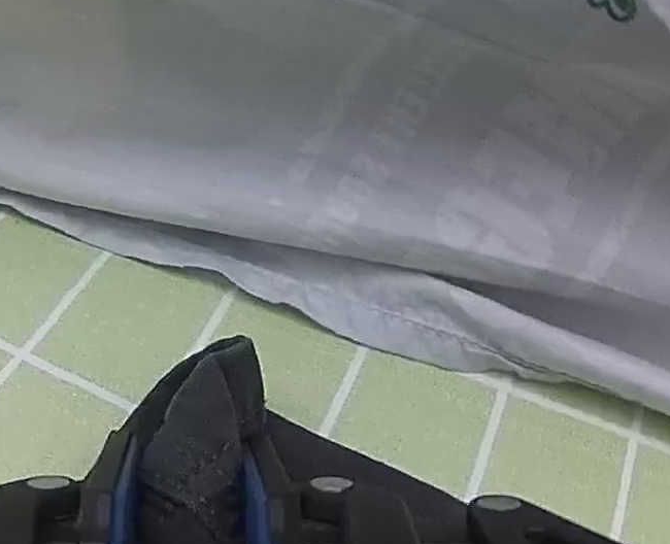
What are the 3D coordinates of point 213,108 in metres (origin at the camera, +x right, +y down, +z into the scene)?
(-0.029, -0.040, 0.182)

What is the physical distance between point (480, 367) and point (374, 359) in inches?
1.08

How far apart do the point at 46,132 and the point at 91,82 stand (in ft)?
0.083

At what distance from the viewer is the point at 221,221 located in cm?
19.9

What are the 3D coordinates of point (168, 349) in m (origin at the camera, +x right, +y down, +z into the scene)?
(-0.041, 0.019, 0.186)

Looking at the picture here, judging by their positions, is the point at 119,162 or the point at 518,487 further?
the point at 119,162

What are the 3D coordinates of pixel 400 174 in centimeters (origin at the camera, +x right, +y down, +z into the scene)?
(1.6, -2.3, 18.3)

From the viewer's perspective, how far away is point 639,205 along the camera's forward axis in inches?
6.72

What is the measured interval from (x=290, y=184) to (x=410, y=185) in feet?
0.101

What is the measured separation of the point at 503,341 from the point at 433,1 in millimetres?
85

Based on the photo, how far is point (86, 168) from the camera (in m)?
0.204

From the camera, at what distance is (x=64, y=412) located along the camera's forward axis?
0.170 m

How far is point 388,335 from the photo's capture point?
196 mm

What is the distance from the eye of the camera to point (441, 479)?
0.566ft

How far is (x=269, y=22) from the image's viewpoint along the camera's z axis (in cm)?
16.2

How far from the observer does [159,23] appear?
6.64 inches

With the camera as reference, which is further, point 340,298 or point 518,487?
point 340,298

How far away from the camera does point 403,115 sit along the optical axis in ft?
0.562

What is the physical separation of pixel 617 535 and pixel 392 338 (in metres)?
0.076

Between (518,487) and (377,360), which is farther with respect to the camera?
(377,360)

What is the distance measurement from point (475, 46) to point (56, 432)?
0.126m
